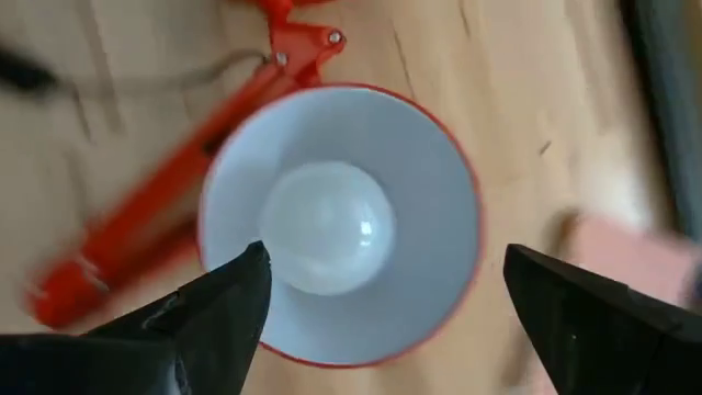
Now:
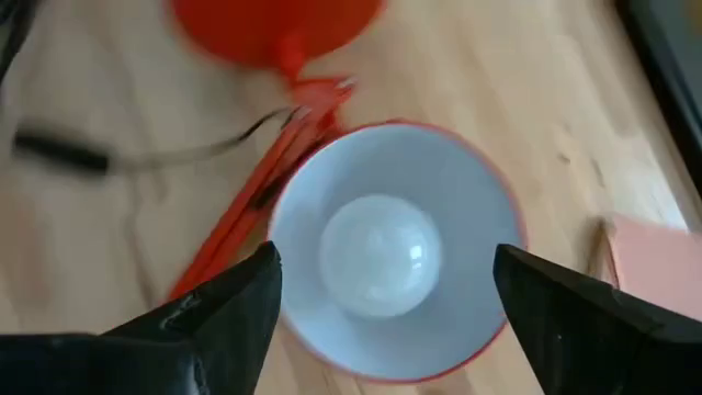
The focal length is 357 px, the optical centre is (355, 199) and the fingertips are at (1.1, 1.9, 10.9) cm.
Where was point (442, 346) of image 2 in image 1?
[386, 329]
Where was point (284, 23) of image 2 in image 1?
out of view
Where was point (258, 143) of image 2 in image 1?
[227, 83]
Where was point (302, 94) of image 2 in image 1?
[284, 39]
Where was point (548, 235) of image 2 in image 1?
[516, 225]
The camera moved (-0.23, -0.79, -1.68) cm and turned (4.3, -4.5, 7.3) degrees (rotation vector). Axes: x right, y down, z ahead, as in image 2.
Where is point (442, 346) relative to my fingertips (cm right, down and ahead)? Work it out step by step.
In image 1: (386, 329)
Lens distortion: small
Corrected for the turn = (386, 329) rotated by (-4.3, 4.5, -7.3) degrees = (435, 355)
Shift in y = 355 - 346 = 9 px, too small to triangulate
Depth by eye ≈ 17.2 cm
Right of the camera = (x - centre x) * depth / focal length = (442 - 355) * 17.2 / 357 = 4.2 cm
Down from the camera = (y - centre y) * depth / focal length = (346 - 199) * 17.2 / 357 = 7.1 cm
From the fingertips = (right, down, depth) - fingertips = (4.2, 7.1, 17.2) - (1.1, 1.9, 10.9) = (3.1, 5.2, 6.3) cm
Between the fingers? no
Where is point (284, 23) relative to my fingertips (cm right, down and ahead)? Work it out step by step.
In image 1: out of view, so can't triangulate
Depth by eye ≈ 23.3 cm
Right of the camera = (x - centre x) * depth / focal length = (284 - 355) * 23.3 / 357 = -4.6 cm
Down from the camera = (y - centre y) * depth / focal length = (23 - 199) * 23.3 / 357 = -11.5 cm
From the fingertips = (right, down, depth) - fingertips = (-4.6, -11.5, 23.3) - (1.1, 1.9, 10.9) = (-5.7, -13.4, 12.4) cm
Between the fingers? no
